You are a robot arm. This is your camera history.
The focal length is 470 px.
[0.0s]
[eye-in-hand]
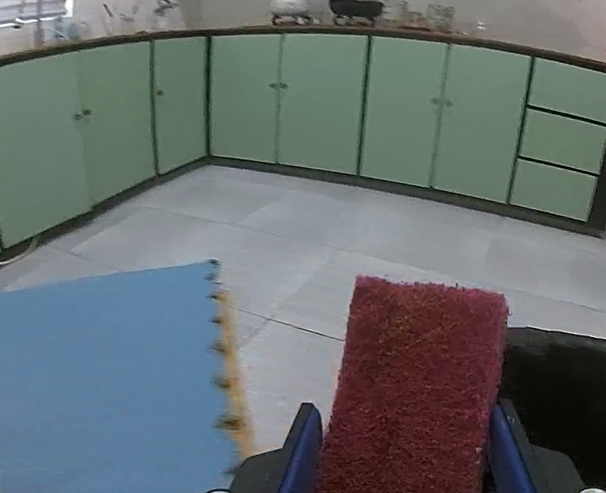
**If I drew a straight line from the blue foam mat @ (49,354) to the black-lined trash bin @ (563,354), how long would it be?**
0.41 m

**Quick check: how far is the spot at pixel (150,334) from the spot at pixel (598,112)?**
1.89 m

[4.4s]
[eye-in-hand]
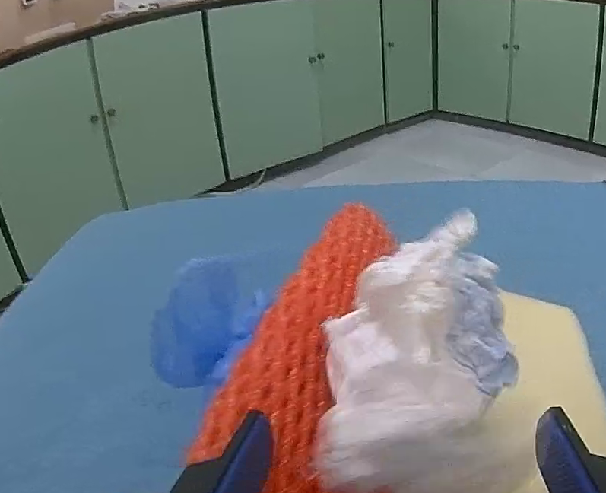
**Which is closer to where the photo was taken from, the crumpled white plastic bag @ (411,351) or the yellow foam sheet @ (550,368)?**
the crumpled white plastic bag

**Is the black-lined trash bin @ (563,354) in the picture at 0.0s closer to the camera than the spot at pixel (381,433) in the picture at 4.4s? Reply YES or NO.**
NO

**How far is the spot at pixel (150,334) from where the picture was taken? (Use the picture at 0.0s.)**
0.36 m

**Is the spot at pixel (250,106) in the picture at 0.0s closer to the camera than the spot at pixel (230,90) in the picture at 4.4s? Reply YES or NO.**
NO

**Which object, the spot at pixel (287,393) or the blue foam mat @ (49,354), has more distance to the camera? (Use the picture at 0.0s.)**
the spot at pixel (287,393)

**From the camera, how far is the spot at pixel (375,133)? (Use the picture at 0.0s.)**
2.12 m

